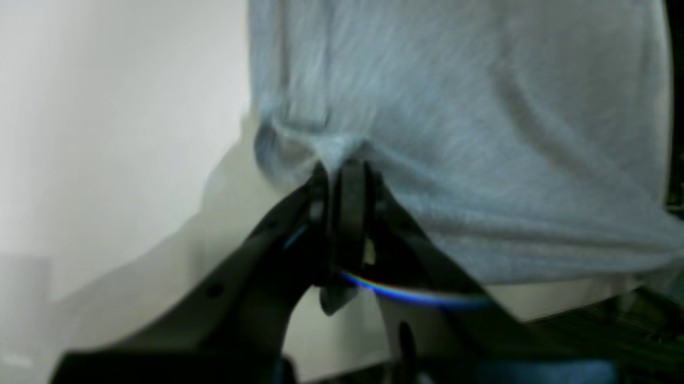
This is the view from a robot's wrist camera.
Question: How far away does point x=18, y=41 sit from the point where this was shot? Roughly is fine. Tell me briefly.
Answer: Roughly 130 mm.

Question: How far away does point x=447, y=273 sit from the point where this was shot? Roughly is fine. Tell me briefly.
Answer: Roughly 68 mm.

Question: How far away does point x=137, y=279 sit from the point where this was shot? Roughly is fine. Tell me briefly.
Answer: Roughly 153 mm.

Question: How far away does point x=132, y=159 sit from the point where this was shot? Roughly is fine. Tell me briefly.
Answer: Roughly 149 mm.

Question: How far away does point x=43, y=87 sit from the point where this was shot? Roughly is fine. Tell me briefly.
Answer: Roughly 136 mm.

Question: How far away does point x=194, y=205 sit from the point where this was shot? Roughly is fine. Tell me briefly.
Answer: Roughly 156 mm.

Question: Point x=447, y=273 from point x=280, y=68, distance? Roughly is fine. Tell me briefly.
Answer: ~126 mm

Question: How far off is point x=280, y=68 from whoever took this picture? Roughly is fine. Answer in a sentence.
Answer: Point x=280, y=68 sits about 145 mm away.

